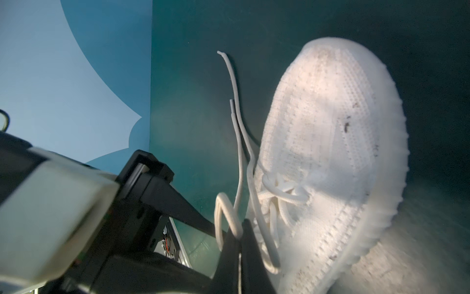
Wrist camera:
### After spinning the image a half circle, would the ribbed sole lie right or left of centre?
Left

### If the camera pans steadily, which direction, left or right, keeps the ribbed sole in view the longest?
Right

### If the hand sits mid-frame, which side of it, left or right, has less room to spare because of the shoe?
Right

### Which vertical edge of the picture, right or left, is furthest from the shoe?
Left

